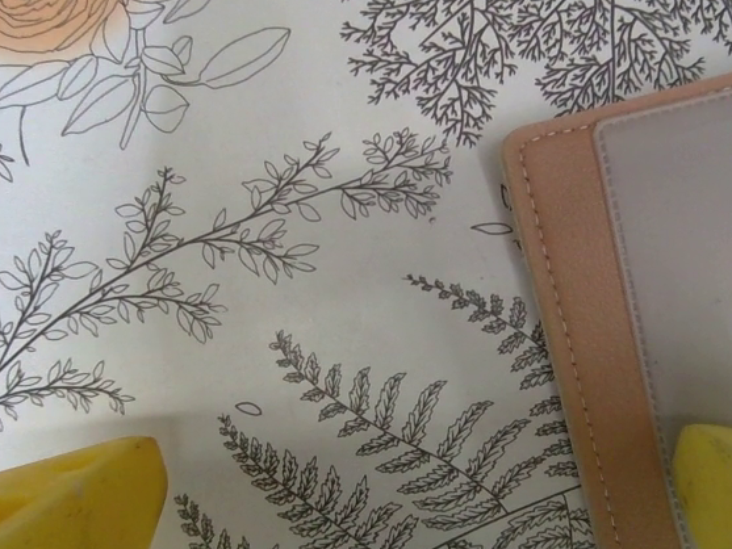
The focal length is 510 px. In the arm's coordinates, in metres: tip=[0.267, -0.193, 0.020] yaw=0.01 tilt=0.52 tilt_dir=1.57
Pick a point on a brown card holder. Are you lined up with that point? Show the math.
Brown card holder: pixel (565, 200)
Where the gripper would land: (417, 447)
Error right in the image ≈ 0.029 m
Error up in the image ≈ 0.047 m
Image right, in the arm's axes = (cos(yaw), sin(yaw)) = (cos(0.01), sin(0.01)) = (1.000, 0.010)
Image up, in the arm's axes = (-sin(yaw), cos(yaw)) = (-0.010, 1.000)
Move = error right × image right + error up × image up = 0.029 × (1.000, 0.010) + 0.047 × (-0.010, 1.000) = (0.029, 0.047) m
Target = tip + move = (0.267, -0.193) + (0.029, 0.047) = (0.296, -0.146) m
Length of the move = √(0.029² + 0.047²) = 0.055 m
Lined up (within 0.02 m)? 0.055 ≥ 0.02, so no
